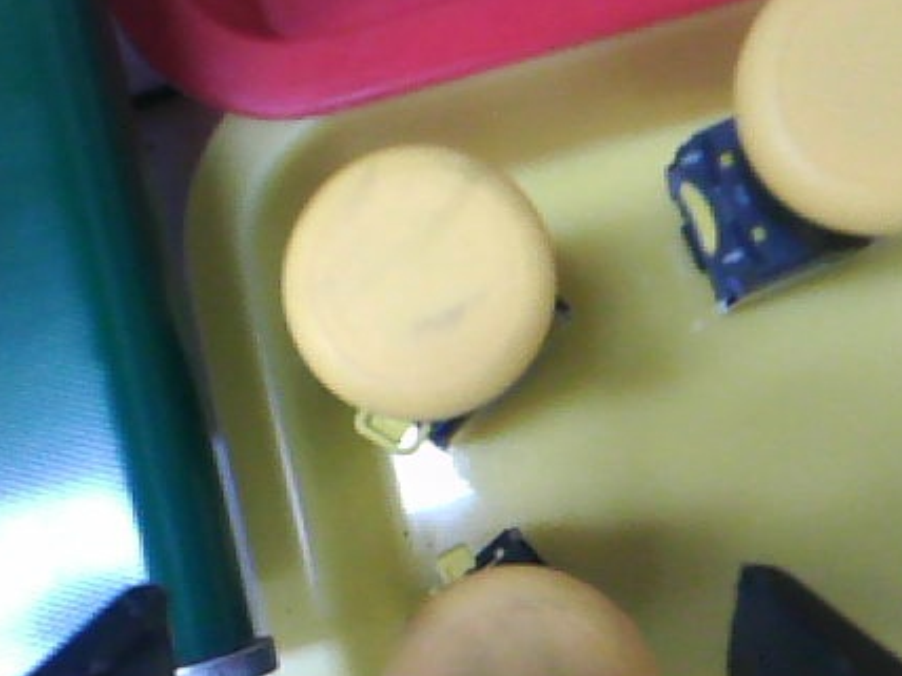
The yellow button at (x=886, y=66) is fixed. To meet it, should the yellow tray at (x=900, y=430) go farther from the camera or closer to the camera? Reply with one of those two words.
Closer
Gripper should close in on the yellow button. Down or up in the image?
Up
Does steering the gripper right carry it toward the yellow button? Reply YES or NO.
YES
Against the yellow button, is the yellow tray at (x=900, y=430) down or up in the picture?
Down
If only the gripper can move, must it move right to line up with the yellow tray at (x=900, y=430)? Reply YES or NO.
YES
